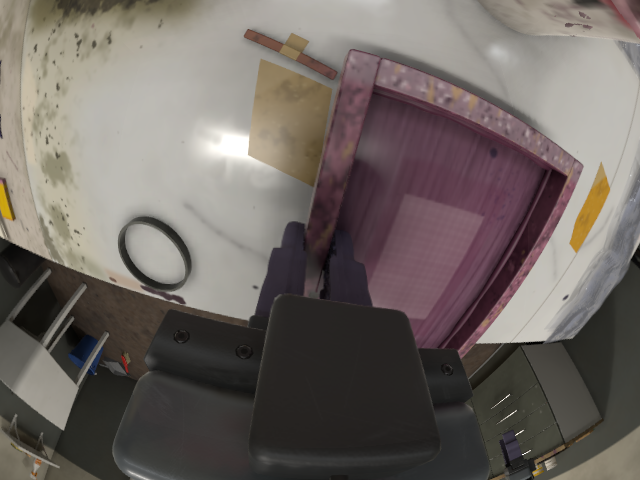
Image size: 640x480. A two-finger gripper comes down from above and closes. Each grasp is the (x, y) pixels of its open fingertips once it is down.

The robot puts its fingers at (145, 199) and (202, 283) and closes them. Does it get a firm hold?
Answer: No

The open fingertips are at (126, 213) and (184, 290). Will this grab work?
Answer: Yes

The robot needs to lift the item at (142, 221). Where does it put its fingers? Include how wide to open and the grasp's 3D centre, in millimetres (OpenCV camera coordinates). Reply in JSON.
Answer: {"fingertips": [[119, 220], [190, 286]], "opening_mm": 90, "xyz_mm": [-148, 13, 205]}

